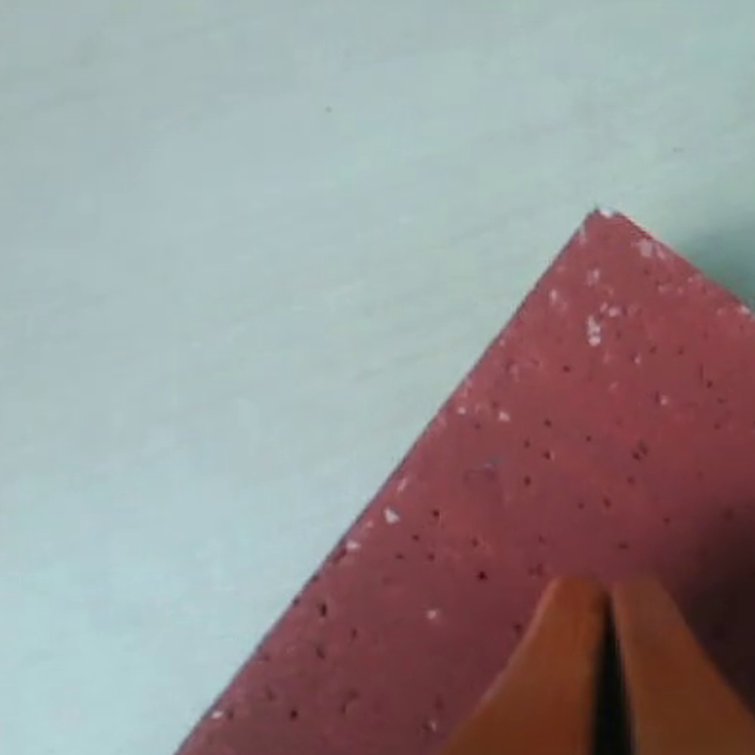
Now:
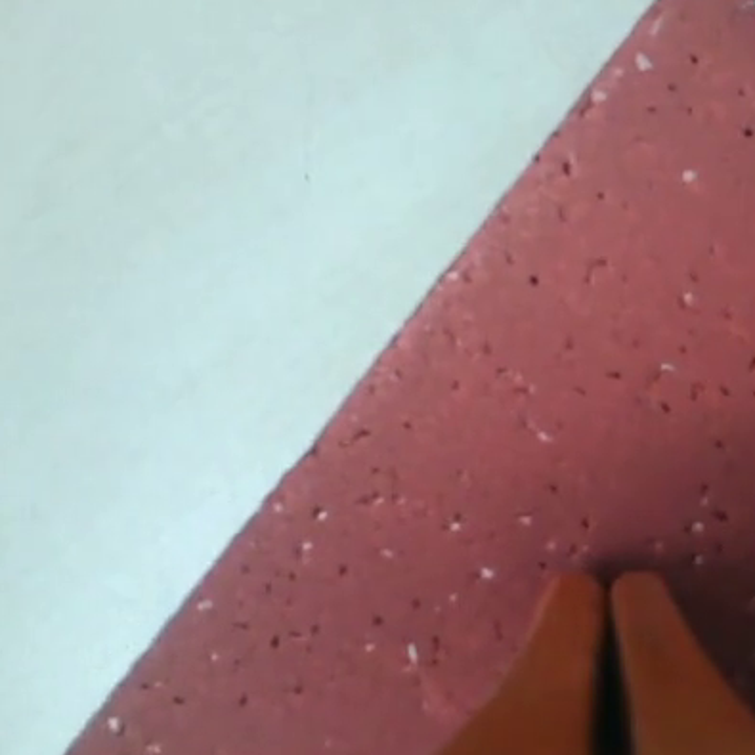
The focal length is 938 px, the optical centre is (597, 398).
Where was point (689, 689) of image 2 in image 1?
on the gripper
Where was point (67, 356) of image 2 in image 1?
[65, 185]
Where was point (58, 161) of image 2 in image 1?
[110, 19]
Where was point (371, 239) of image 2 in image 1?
[373, 166]
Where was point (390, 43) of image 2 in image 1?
[435, 15]
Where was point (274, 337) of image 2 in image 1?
[262, 221]
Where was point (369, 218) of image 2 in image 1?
[376, 148]
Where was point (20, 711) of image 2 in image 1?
out of view
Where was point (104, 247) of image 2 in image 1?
[130, 102]
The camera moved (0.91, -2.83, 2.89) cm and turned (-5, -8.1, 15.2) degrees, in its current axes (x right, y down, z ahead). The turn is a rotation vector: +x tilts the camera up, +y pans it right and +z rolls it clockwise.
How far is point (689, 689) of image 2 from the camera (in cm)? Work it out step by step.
Same point in image 1: it moves with the camera, so can't triangulate
Depth: about 8.7 cm
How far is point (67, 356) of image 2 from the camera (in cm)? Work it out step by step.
Same point in image 1: (65, 185)
Lens distortion: too large to triangulate
Depth: about 18.9 cm
